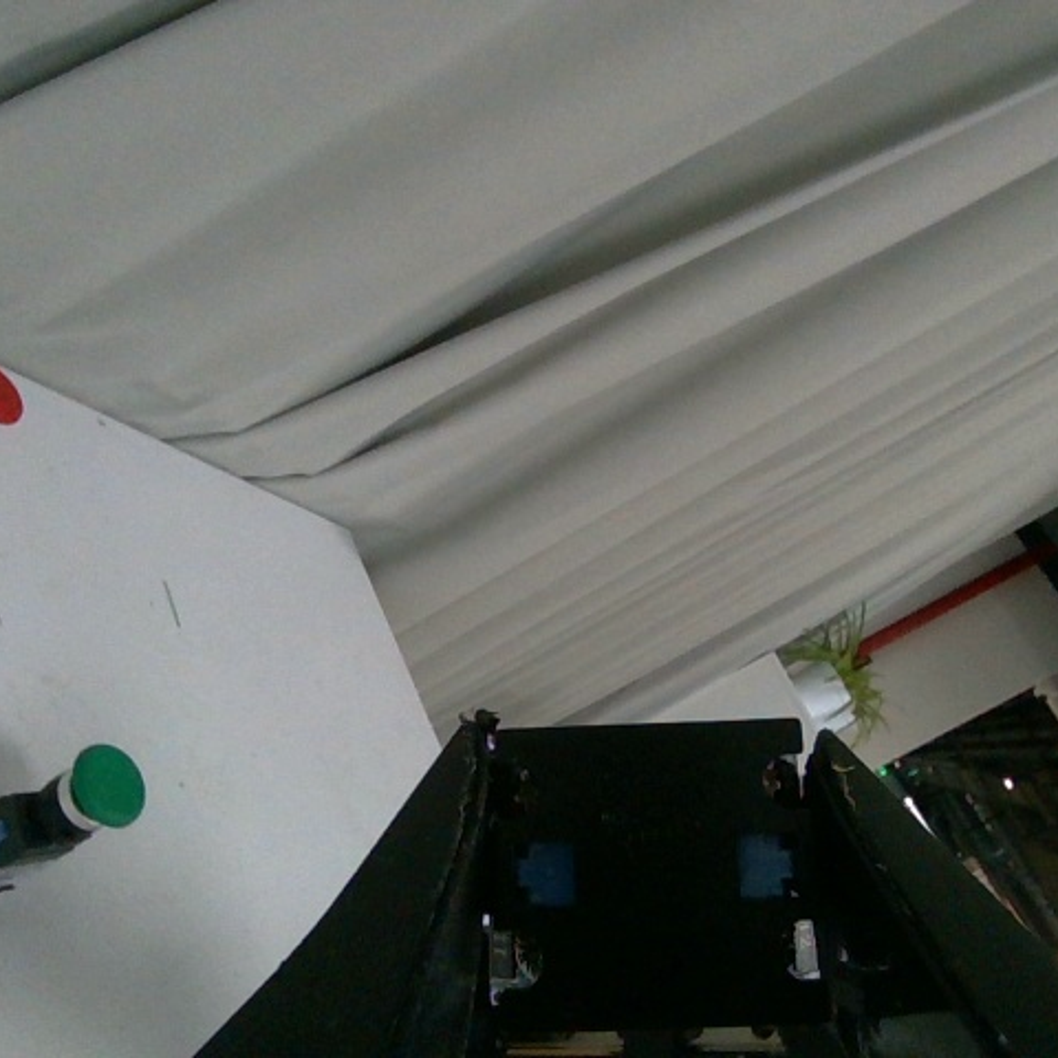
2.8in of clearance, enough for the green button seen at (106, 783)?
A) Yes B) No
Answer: A
